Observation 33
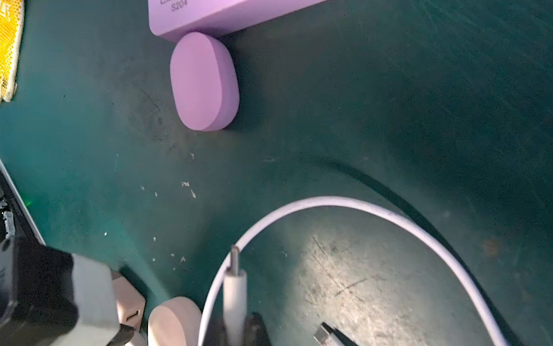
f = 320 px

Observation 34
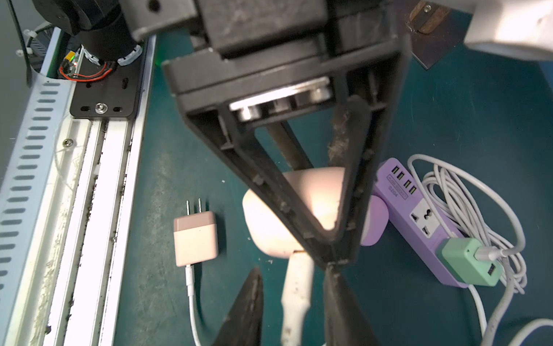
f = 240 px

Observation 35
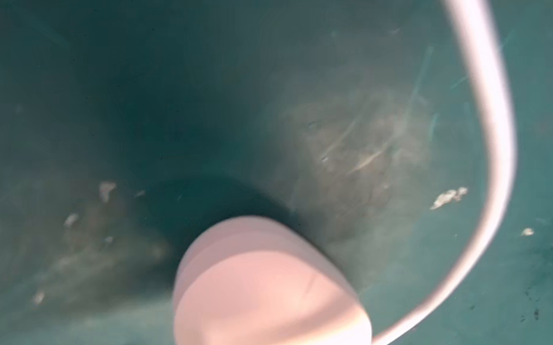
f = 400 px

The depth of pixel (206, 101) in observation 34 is 65 mm.
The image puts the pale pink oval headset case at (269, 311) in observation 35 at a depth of 100 mm.
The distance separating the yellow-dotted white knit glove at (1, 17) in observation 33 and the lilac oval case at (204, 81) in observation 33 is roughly 411 mm.
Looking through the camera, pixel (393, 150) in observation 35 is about 119 mm away.
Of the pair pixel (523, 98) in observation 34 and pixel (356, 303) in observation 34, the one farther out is pixel (523, 98) in observation 34.
